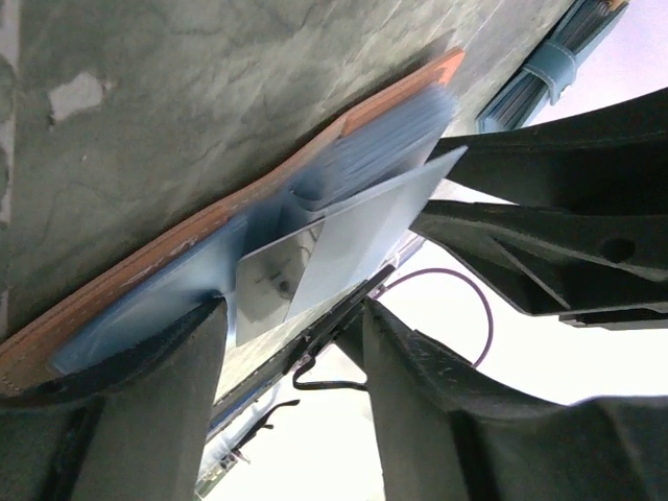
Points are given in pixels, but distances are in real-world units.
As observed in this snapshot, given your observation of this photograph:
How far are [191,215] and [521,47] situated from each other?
0.762ft

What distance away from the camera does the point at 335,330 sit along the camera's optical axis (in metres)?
0.48

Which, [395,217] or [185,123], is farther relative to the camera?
[395,217]

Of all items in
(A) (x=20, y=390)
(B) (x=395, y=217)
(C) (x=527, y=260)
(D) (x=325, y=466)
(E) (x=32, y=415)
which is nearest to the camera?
(E) (x=32, y=415)

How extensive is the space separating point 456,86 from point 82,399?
7.74 inches

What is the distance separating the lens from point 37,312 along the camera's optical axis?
8.2 centimetres

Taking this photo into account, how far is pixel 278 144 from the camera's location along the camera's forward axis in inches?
4.40

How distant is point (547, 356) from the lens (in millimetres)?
708

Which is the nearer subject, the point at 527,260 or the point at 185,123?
the point at 185,123

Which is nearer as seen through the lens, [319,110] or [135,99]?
[135,99]

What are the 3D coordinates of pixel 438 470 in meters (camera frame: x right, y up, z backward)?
(0.016, -0.033, -0.068)

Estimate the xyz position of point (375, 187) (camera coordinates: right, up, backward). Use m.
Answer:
(0.011, 0.017, -0.126)

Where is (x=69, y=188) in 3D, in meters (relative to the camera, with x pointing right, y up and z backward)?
(-0.041, 0.010, -0.067)

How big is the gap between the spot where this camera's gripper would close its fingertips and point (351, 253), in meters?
0.03

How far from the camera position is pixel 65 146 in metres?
0.06

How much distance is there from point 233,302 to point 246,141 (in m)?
0.06

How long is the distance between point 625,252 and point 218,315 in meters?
0.13

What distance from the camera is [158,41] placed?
62 millimetres

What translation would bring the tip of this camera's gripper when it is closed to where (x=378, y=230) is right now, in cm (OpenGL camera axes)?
(2.9, 2.5, -0.3)

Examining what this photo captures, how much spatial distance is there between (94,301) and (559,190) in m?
0.18

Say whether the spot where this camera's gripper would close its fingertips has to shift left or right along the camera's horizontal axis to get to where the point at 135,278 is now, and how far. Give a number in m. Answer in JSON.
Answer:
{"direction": "left", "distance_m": 0.029}

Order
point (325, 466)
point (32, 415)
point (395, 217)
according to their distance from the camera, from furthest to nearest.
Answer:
point (325, 466) > point (395, 217) > point (32, 415)

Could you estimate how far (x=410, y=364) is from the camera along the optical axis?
9.0 cm

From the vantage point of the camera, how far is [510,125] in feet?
1.00

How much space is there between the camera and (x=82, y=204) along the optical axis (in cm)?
7.2

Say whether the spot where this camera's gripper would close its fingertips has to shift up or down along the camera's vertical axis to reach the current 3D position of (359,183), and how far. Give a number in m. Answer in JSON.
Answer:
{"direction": "up", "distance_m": 0.037}

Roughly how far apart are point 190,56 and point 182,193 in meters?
0.03
